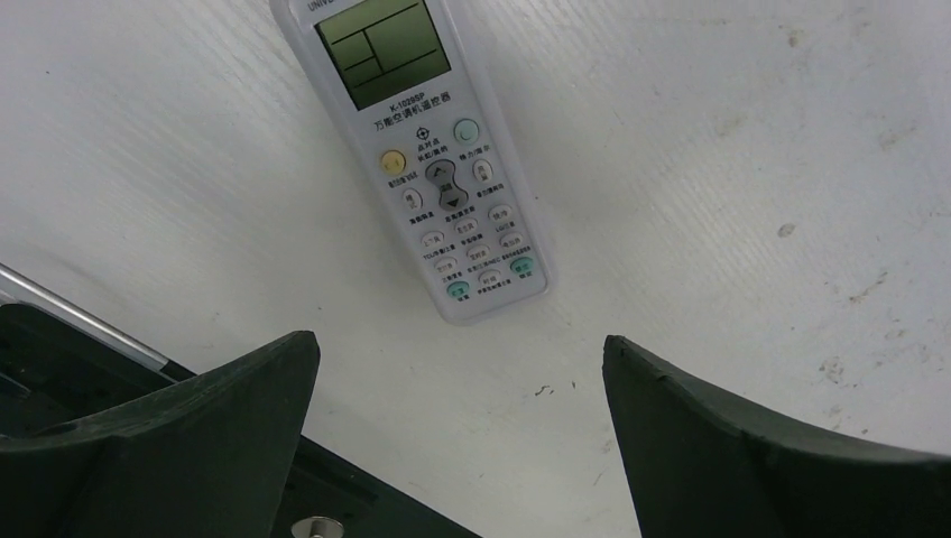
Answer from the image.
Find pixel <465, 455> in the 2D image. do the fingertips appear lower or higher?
higher
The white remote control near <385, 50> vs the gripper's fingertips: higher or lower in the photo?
higher
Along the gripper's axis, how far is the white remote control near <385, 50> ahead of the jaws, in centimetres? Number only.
5.5
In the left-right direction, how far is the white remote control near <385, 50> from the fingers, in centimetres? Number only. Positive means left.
+2.1
